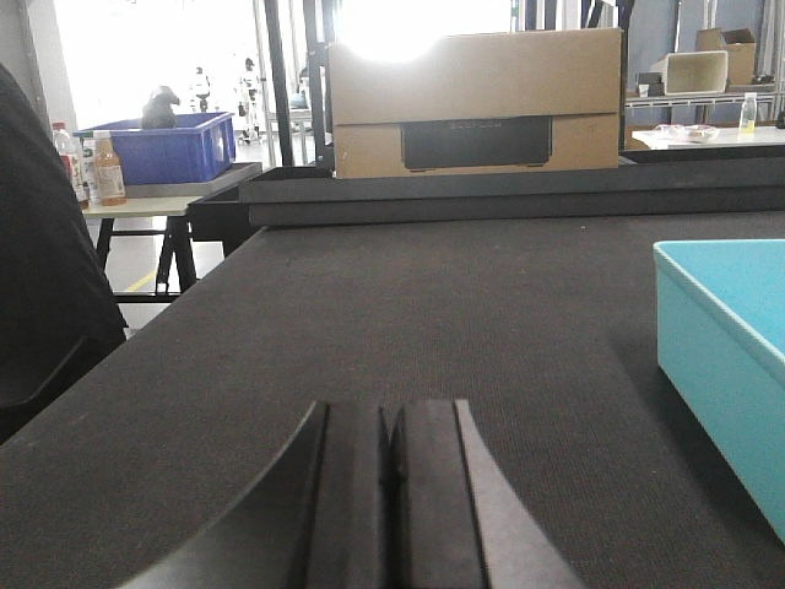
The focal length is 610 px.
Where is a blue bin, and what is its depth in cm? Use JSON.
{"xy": [191, 152], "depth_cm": 125.5}
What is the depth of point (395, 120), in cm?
96.9
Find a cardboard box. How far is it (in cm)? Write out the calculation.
Position in the image: (548, 82)
Edge pixels: (333, 110), (618, 97)
Apparent size = √((618 - 333)² + (110 - 97)²) = 285 px
Actual size ≈ 46.4 cm
Depth = focal length × actual size / apparent size = 610 × 46.4 / 285 = 99.3 cm
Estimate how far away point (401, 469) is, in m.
0.089
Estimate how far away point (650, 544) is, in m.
0.296
